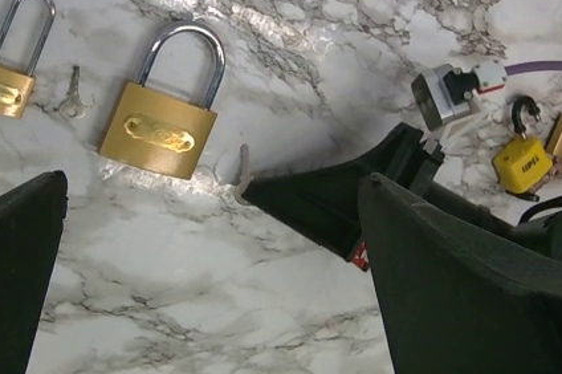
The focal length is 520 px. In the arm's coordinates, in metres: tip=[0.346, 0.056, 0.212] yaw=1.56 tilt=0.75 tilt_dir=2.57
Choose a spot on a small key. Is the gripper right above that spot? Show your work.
Small key: pixel (74, 109)
Spot straight below the gripper: (82, 73)
Offset right in the picture ≈ -0.007 m
Offset up in the picture ≈ -0.022 m
Picture right, in the arm's axes = (cos(yaw), sin(yaw)) = (cos(1.56), sin(1.56)) = (0.011, 1.000)
Picture up, in the arm's axes = (-sin(yaw), cos(yaw)) = (-1.000, 0.011)
Move = offset right × picture right + offset up × picture up = -0.007 × (0.011, 1.000) + (-0.022) × (-1.000, 0.011) = (0.022, -0.007) m
Target = tip + move = (0.346, 0.056) + (0.022, -0.007) = (0.368, 0.049) m
Distance to move = √(0.022² + (-0.007)²) = 0.023 m
Lined up (within 0.02 m)? 0.023 ≥ 0.02, so no
